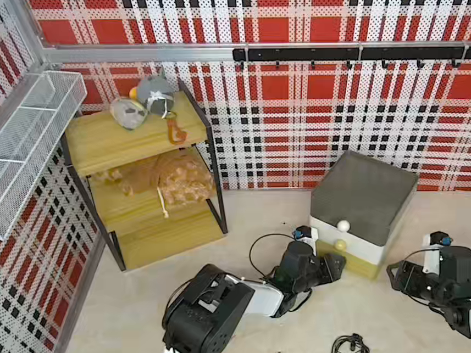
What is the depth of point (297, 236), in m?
0.961
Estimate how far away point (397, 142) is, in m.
1.167
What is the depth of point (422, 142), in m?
1.161
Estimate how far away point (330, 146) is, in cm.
117.9
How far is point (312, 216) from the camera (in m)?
0.993
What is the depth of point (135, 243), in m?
1.114
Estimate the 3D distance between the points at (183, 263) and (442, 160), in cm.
81.3
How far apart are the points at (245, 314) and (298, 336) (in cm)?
33.2
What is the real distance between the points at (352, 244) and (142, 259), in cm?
56.2
